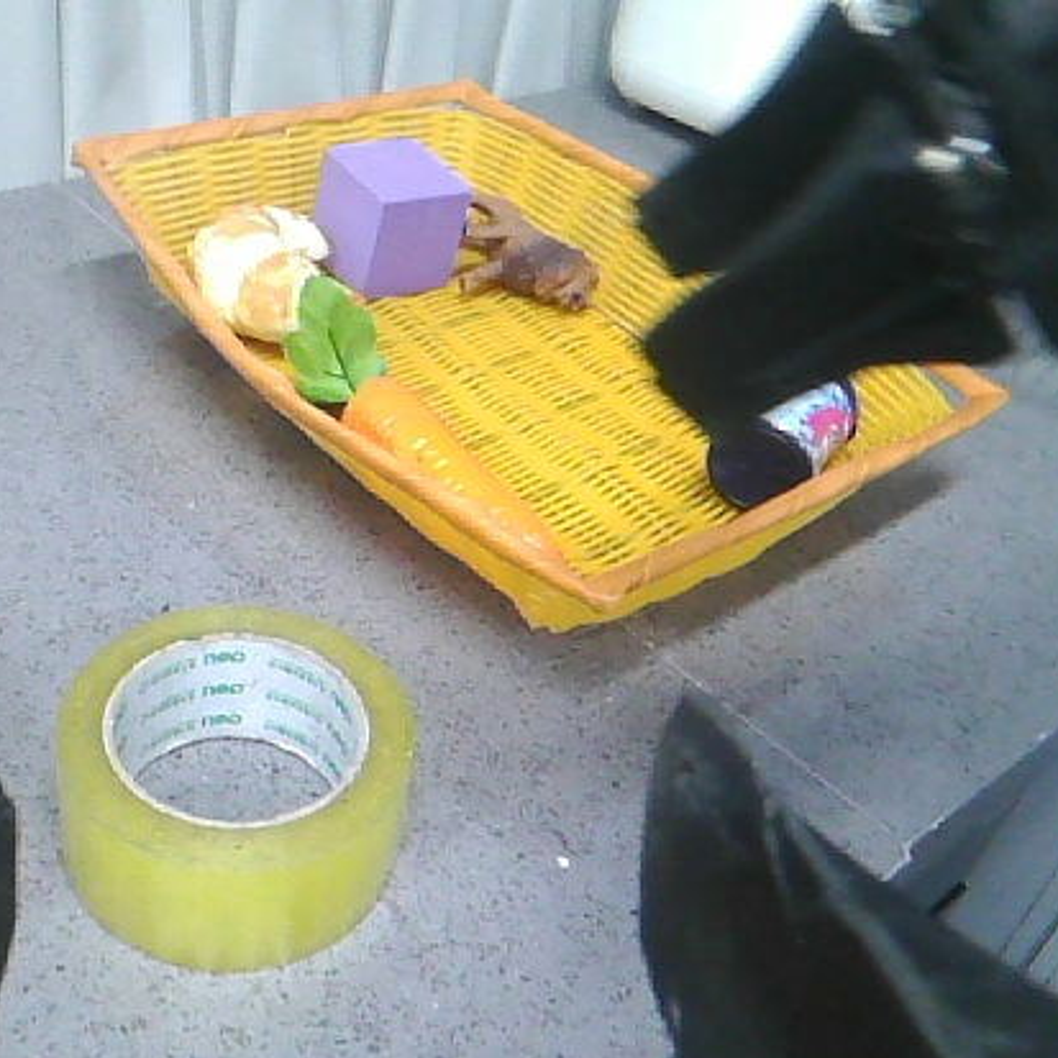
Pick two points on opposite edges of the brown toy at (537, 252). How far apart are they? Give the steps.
Real size ≈ 7.3 cm
Edge pixels: (464, 240), (593, 262)
Apparent size = √((593 − 464)² + (262 − 240)²) = 131 px
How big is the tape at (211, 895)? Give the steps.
Real size ≈ 11.8 cm
Edge pixels: (235, 608), (235, 969)
Apparent size = 969 − 608 = 361 px
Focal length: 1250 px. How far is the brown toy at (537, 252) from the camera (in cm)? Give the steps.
Distance from the camera = focal length × real size ÷ apparent size = 1250 × 7.3 ÷ 131 = 69.7 cm
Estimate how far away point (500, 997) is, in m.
0.377
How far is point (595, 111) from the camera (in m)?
1.014
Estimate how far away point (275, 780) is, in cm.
43.7
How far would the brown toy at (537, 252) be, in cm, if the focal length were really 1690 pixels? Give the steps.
Distance from the camera = focal length × real size ÷ apparent size = 1690 × 7.3 ÷ 131 = 94.2 cm
